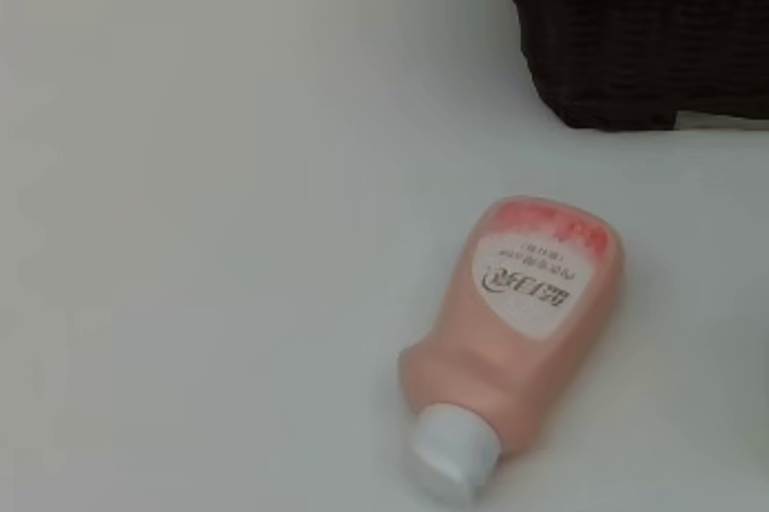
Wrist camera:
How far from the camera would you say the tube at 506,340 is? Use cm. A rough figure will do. Its depth is about 43 centimeters.
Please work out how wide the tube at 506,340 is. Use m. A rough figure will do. Around 0.05 meters across.
